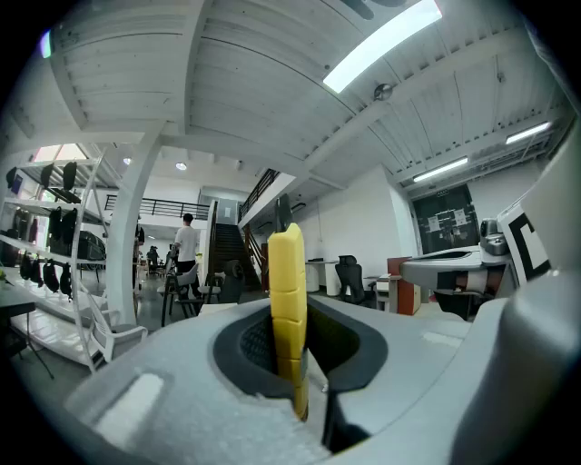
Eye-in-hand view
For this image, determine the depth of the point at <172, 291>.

The point at <172, 291> sits about 118.1 centimeters away.

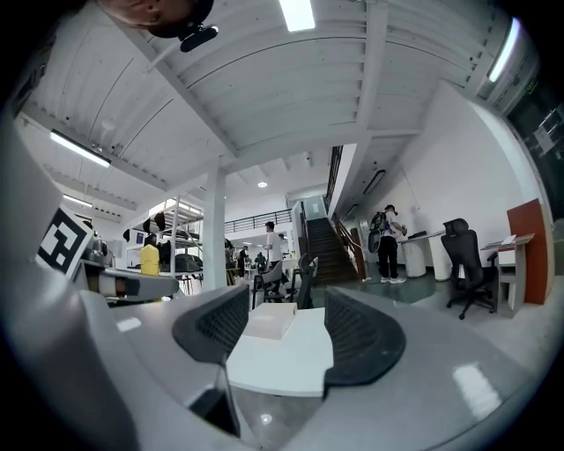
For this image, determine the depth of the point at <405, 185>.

The point at <405, 185> sits about 224.8 centimeters away.

